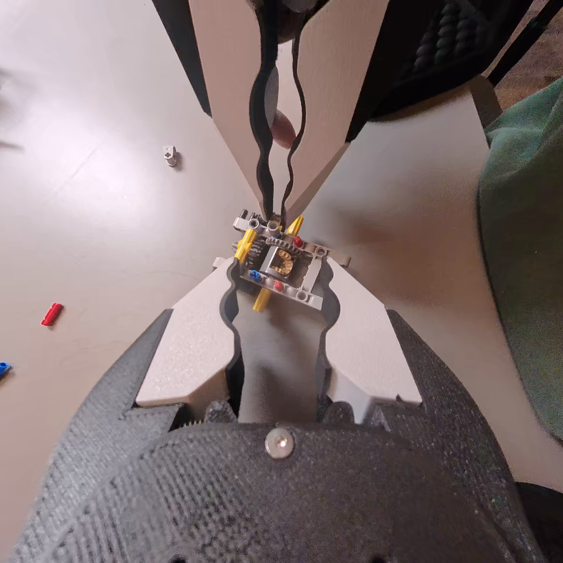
Between the surface at (69, 198) and the surface at (42, 138), the distance is 0.064 m.
Between the surface at (559, 474) and the surface at (535, 50), the distance is 2.137 m.
Between the surface at (28, 38) and the surface at (482, 407), the distance is 0.487 m.
The camera depth at the surface at (28, 38) is 0.220 m.
Looking through the camera, the surface at (482, 407) is about 0.157 m away.
The distance between the lens and the surface at (42, 138) is 0.194 m.
